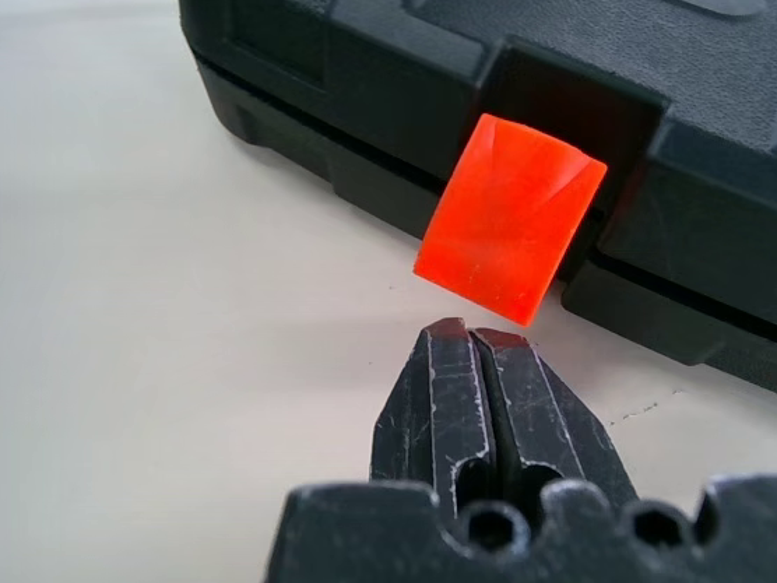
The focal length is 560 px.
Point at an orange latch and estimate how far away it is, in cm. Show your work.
Location: (510, 218)
Endpoints: (468, 299), (547, 135)
Size in pixels = sqrt((547 - 468)^2 + (299 - 135)^2) = 182 px
Physical size: about 3.4 cm
Distance from the camera = focal length * physical size / size in pixels = 560 * 3.4 / 182 = 10.5 cm
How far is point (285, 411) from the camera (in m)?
0.131
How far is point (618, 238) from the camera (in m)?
0.121
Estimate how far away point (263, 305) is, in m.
0.147
